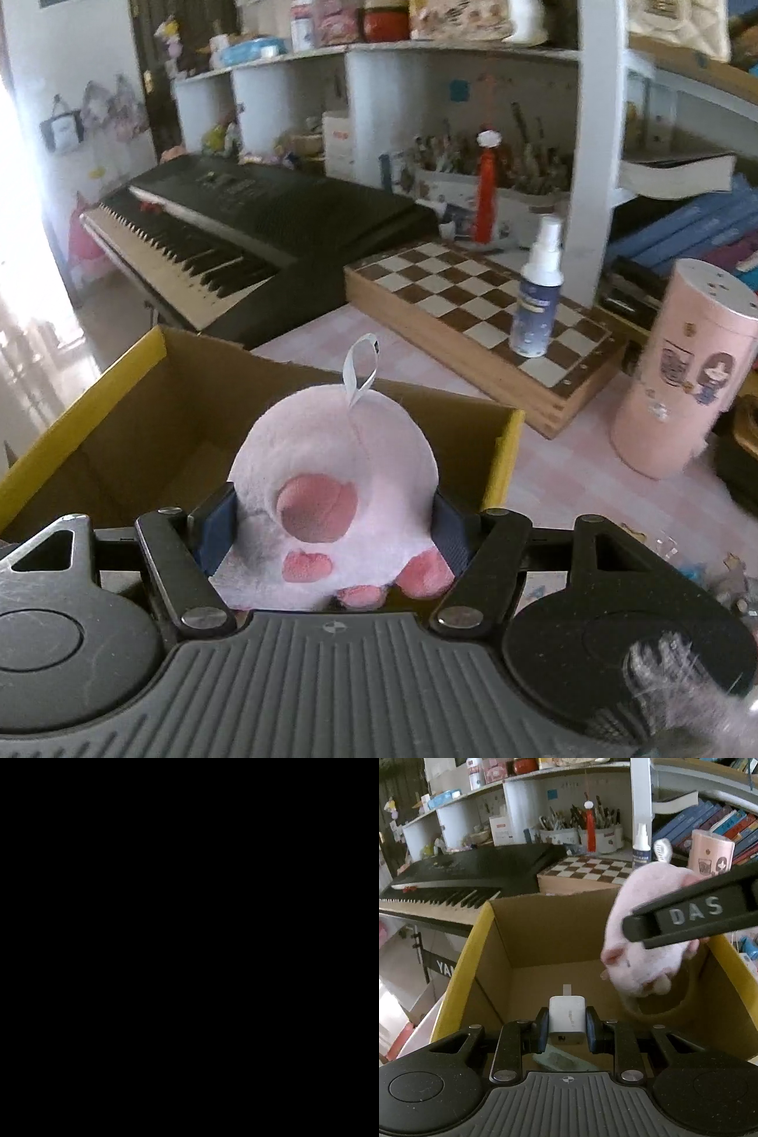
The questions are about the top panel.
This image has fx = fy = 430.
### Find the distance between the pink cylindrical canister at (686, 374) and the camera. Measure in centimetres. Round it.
25 cm

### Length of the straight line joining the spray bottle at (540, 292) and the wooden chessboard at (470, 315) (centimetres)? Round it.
10 cm

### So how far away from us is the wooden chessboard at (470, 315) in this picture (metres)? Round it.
0.40 m

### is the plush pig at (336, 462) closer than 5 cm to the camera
no

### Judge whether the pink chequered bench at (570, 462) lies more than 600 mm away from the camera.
no

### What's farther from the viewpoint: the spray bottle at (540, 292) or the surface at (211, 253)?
the surface at (211, 253)

